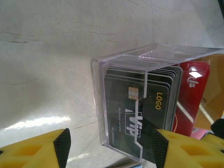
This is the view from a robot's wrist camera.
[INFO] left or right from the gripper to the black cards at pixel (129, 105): Right.
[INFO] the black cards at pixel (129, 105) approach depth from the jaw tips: 30 mm.
